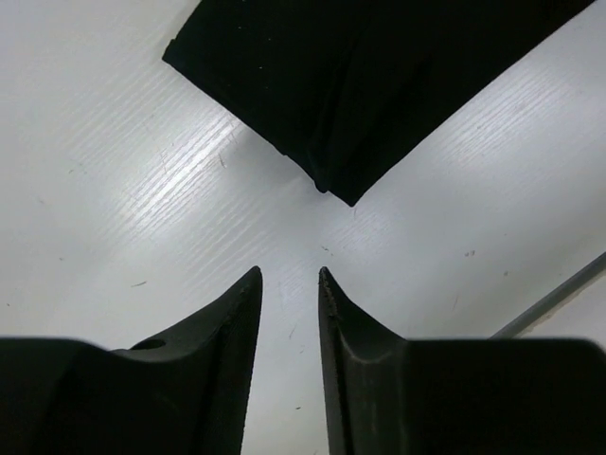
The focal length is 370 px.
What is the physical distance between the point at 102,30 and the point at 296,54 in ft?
0.403

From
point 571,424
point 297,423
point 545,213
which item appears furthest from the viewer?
point 297,423

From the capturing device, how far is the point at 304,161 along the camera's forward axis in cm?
26.5

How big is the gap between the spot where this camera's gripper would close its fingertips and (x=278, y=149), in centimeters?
13.5

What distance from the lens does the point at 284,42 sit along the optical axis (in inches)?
9.30

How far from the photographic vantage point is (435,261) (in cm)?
30.4

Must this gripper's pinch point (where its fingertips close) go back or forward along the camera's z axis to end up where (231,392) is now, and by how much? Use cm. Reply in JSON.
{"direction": "back", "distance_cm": 6.2}

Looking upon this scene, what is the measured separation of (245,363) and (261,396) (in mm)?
245

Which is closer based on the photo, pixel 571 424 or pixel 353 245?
pixel 571 424

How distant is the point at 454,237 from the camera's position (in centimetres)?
29.9

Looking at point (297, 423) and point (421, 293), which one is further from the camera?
point (297, 423)

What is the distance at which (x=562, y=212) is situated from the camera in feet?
0.992

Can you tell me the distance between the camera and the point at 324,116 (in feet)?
0.824

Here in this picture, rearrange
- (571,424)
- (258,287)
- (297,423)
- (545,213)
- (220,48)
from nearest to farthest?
(571,424), (258,287), (220,48), (545,213), (297,423)

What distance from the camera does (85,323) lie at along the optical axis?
28.9 centimetres

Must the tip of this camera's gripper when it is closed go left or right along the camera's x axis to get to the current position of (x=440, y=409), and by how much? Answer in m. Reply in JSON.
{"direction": "right", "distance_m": 0.017}

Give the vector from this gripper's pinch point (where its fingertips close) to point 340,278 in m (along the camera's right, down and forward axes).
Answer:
(0.036, 0.021, 0.151)

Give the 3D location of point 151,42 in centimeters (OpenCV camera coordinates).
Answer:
(-9.7, -12.1, 23.6)

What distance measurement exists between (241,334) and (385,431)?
0.066m

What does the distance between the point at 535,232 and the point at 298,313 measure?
0.207 m

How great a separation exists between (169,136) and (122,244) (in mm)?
88

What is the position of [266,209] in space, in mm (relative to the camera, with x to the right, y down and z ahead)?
(-27, -16, 276)

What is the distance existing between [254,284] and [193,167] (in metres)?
0.161

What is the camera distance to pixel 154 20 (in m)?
0.232

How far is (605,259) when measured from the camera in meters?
0.319

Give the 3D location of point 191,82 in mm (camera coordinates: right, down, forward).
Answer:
(-74, -98, 245)

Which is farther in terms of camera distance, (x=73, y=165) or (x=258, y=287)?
(x=73, y=165)
